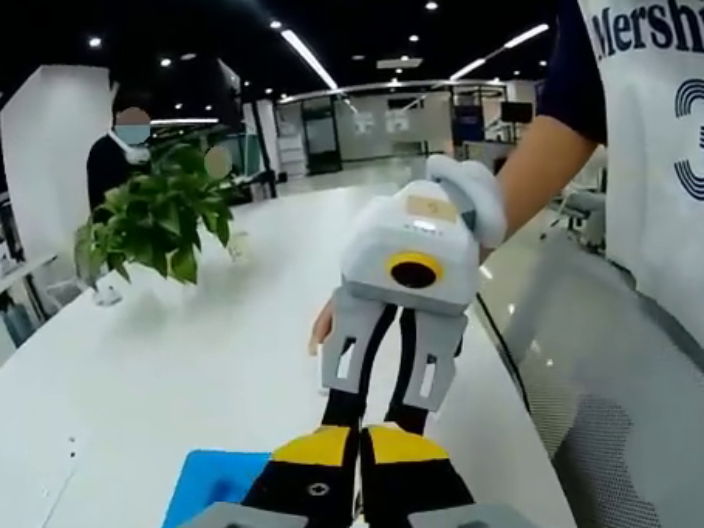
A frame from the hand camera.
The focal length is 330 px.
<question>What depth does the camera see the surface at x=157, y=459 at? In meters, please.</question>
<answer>0.282 meters</answer>
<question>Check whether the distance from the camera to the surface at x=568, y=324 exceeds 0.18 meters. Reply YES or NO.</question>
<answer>YES</answer>
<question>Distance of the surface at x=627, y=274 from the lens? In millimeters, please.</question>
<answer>244 millimeters</answer>
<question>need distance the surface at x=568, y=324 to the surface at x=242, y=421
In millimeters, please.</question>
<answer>404 millimeters</answer>
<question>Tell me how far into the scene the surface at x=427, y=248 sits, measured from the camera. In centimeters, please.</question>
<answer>15.5 centimeters</answer>
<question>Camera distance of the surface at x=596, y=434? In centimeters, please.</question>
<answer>23.4 centimeters</answer>
